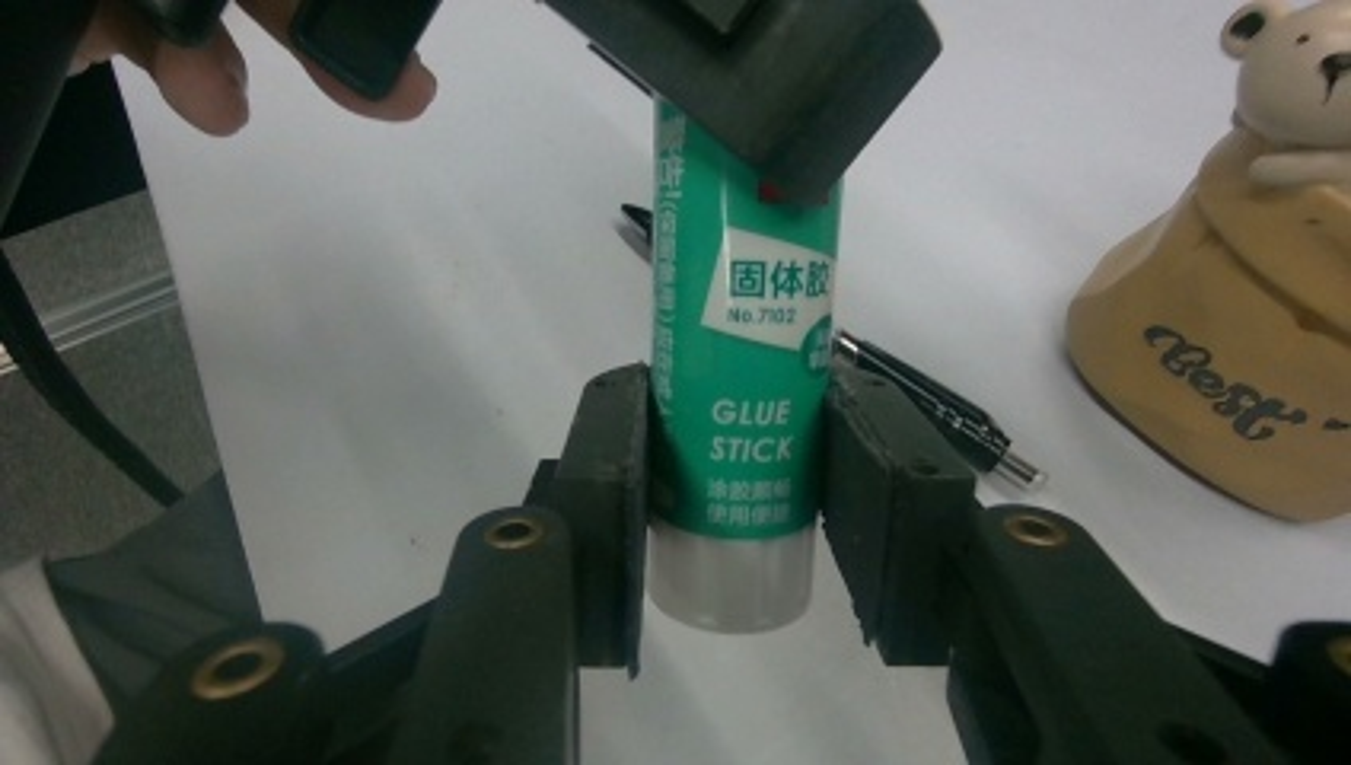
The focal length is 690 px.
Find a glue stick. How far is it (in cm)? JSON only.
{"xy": [744, 250], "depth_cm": 8.0}
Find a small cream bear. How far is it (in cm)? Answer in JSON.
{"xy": [1288, 43], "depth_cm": 11.7}
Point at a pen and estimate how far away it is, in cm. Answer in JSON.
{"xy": [960, 419], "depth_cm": 17.8}
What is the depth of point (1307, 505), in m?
0.158
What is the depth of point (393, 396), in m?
0.201
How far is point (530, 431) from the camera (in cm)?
19.2
